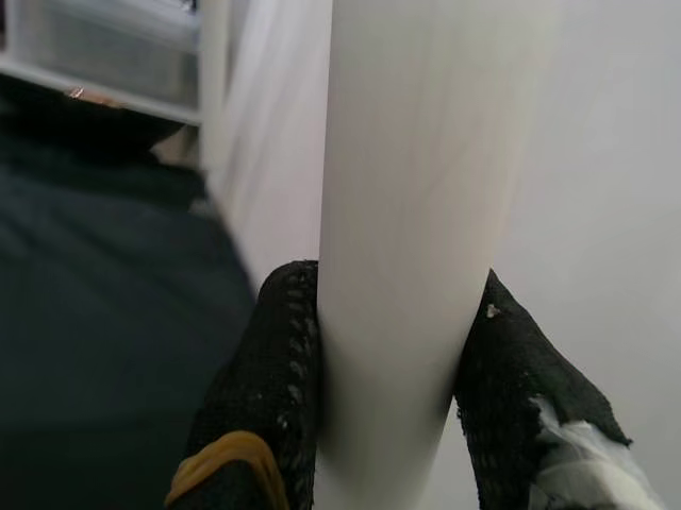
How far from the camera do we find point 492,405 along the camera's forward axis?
0.064 m

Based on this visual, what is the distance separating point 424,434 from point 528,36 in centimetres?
6.6

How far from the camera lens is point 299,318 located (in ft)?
0.230

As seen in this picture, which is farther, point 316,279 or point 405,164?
point 316,279

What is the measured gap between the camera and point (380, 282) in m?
0.062

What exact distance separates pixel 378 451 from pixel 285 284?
0.112 ft

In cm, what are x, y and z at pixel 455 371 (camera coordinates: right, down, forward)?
(2.0, 2.1, 7.4)

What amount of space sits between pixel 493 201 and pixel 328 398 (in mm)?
43

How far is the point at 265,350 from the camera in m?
0.064

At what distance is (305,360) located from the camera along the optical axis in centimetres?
6.5

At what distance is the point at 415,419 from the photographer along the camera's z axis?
0.074m

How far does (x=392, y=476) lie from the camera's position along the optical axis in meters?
0.081

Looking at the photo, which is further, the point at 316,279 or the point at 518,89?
the point at 316,279

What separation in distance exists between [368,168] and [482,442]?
0.045m

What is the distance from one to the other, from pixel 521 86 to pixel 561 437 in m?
0.046

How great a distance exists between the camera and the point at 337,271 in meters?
0.065

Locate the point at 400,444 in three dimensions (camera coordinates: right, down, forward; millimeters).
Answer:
(11, 35, 76)

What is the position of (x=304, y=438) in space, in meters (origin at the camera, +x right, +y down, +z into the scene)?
(-0.005, 0.026, 0.059)

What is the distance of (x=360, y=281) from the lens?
6.3 cm

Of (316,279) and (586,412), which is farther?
(316,279)

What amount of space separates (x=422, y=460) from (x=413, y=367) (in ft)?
0.088
